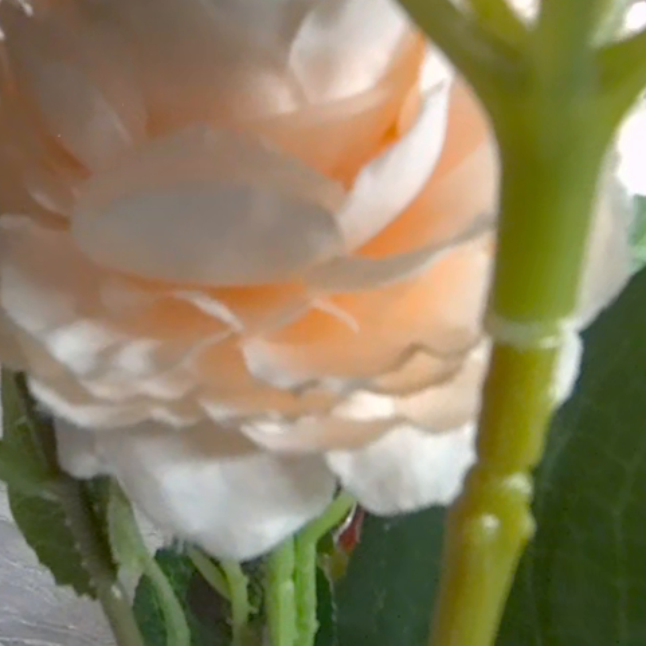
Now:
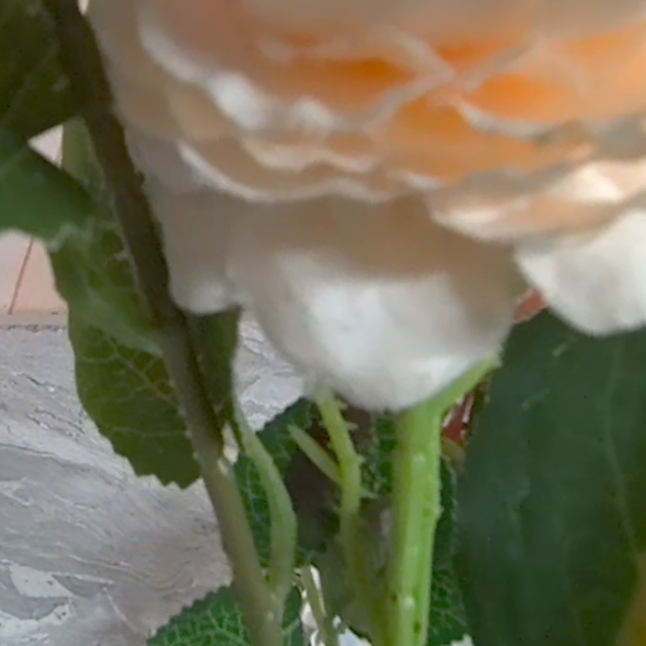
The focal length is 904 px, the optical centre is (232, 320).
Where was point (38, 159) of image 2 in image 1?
out of view
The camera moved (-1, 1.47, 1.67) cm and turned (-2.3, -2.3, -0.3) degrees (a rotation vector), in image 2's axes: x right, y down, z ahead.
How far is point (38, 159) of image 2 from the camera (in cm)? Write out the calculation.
Same point in image 1: out of view, so can't triangulate
Depth ≈ 8.5 cm
